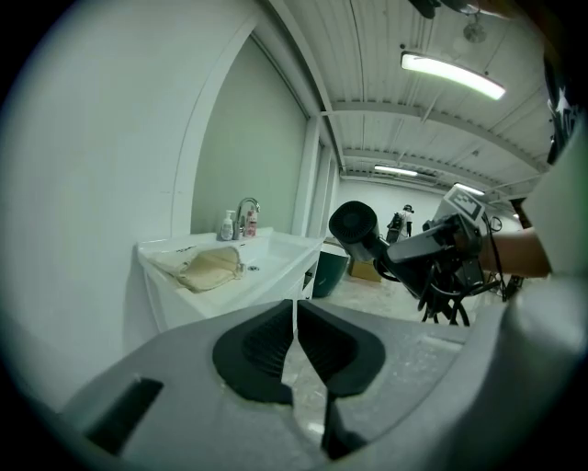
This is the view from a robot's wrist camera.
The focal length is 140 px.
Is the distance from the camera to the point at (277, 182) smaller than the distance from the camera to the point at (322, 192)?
yes
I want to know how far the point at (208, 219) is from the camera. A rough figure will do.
3 feet
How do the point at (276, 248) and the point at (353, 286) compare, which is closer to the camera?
the point at (276, 248)
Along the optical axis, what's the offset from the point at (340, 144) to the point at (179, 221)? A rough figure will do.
-8 feet
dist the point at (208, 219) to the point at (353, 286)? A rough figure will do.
7 feet
